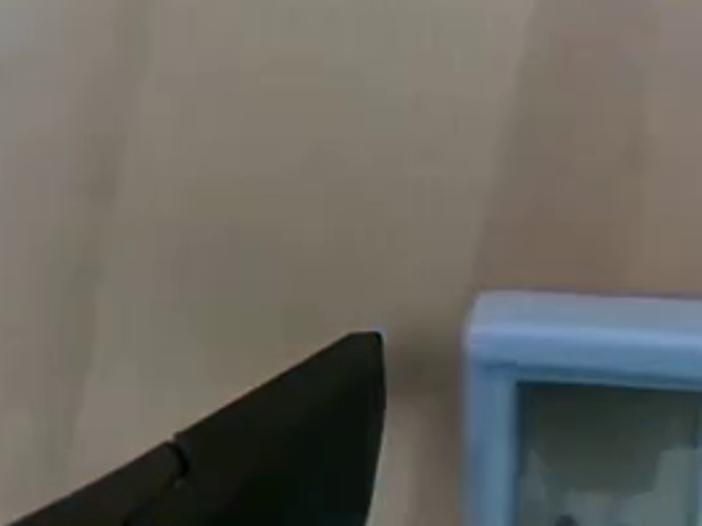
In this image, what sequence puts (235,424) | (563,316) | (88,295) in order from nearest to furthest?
1. (235,424)
2. (563,316)
3. (88,295)

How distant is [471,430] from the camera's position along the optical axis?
4.17 inches

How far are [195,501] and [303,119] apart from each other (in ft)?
0.188

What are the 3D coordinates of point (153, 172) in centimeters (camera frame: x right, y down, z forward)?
(-2.5, -1.2, 11.9)

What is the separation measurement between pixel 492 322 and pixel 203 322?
4.1cm

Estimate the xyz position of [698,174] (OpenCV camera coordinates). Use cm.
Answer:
(4.4, -1.1, 10.3)

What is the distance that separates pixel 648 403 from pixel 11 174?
88 millimetres

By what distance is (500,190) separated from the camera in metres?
0.109

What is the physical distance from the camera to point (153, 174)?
0.389ft

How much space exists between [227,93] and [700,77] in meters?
0.060

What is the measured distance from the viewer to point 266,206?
11.6cm

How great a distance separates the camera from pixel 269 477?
0.251 feet

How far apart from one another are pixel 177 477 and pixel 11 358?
0.213 feet

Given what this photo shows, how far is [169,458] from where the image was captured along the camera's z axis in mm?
77

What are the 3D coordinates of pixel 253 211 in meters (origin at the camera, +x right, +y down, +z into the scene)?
(-0.012, -0.007, 0.117)

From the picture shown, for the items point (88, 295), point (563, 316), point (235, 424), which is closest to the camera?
point (235, 424)

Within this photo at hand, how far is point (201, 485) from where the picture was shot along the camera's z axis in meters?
0.071

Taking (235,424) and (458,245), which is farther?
(458,245)

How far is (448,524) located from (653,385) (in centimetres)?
3.9

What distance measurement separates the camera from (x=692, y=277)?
0.106 metres

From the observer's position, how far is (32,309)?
0.127 m

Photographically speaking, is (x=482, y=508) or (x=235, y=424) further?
(x=482, y=508)

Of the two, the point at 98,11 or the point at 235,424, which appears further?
the point at 98,11
